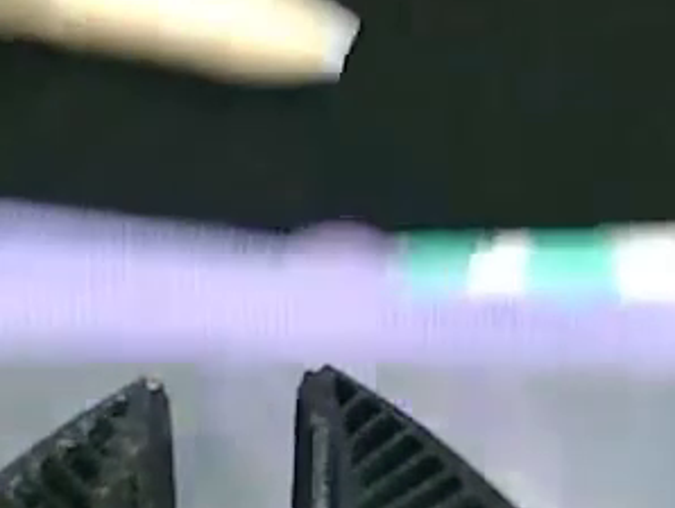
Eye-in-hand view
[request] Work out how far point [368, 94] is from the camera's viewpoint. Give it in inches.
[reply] 7.1 in
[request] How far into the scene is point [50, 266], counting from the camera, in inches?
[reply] 6.4 in
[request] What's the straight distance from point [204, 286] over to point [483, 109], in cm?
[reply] 6.0 cm
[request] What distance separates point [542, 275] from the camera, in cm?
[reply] 19.5 cm
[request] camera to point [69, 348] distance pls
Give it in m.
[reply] 0.166 m
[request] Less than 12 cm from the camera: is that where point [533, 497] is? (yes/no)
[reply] no
